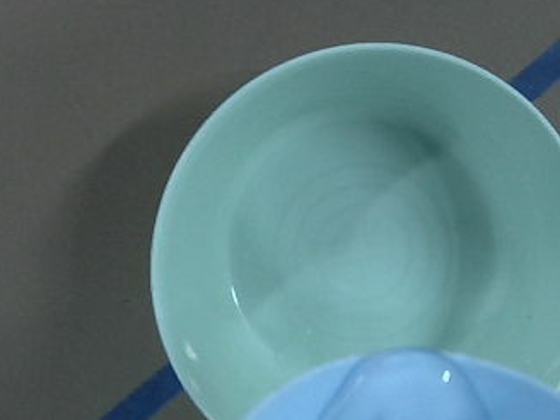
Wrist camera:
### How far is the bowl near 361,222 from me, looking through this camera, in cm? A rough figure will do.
25 centimetres.

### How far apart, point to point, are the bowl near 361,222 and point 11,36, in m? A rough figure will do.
0.12 metres.

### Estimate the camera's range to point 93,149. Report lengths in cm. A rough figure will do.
25 centimetres.

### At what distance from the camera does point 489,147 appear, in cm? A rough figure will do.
23 centimetres.

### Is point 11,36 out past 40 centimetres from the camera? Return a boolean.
False

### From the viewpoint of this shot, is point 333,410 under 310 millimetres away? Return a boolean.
True

